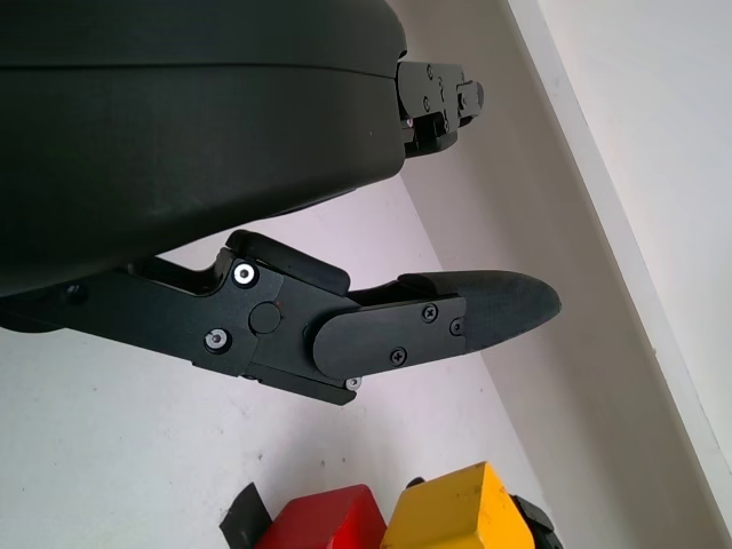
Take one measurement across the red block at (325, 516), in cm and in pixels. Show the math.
True size ≈ 4.7 cm
Endpoints: (277, 516), (382, 516)
Apparent size = 382 − 277 = 105 px
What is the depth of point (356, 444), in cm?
27.1
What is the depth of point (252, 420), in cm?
20.6
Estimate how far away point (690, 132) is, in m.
0.47
